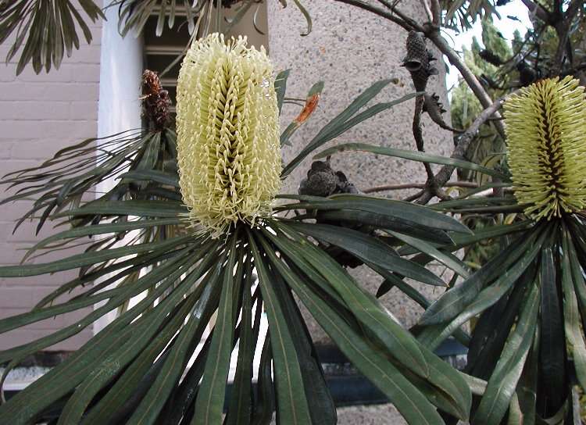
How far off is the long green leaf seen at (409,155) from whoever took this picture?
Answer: 75.9 centimetres.
